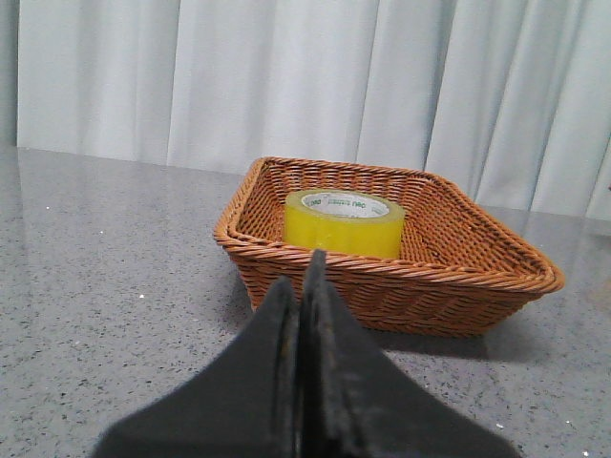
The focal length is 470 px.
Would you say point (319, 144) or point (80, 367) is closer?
point (80, 367)

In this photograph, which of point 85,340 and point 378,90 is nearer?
point 85,340

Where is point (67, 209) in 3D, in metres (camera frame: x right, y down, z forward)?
(-0.267, 0.002, 0.528)

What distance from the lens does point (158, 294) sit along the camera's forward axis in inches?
14.24

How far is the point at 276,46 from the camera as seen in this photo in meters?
0.738

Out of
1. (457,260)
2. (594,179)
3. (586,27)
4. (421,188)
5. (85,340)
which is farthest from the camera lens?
(594,179)

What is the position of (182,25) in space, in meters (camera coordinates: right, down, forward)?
(-0.191, -0.282, 0.727)

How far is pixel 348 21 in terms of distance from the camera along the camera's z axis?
71.9 centimetres

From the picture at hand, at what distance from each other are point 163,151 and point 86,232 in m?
0.346

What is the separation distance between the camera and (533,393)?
29.5cm

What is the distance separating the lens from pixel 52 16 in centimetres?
73.0

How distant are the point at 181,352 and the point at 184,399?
0.244 m

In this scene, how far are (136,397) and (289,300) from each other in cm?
18.4

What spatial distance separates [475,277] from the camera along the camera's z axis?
29.8 cm

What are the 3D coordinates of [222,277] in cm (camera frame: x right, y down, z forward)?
(-7.2, 6.0, 40.2)

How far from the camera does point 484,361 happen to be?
12.80 inches

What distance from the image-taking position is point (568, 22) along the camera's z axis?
2.384 ft

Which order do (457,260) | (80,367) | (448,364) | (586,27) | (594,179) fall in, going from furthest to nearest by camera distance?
(594,179)
(586,27)
(457,260)
(448,364)
(80,367)

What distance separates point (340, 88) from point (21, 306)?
55.6 centimetres

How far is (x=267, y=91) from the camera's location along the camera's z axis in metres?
0.760

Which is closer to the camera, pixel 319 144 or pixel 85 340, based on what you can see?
pixel 85 340

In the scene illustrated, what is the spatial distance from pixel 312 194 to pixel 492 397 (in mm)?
243

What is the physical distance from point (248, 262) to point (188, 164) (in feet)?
1.747
